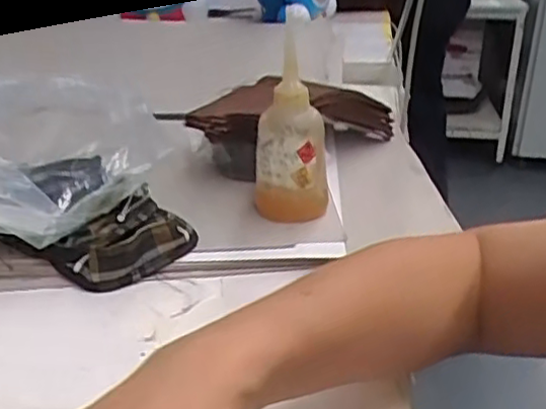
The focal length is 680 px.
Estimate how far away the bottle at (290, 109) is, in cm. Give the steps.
Edges: (293, 4), (293, 222)
Real size ≈ 19.8 cm
Apparent size = 222 − 4 = 218 px
Depth = focal length × real size / apparent size = 680 × 19.8 / 218 = 61.8 cm
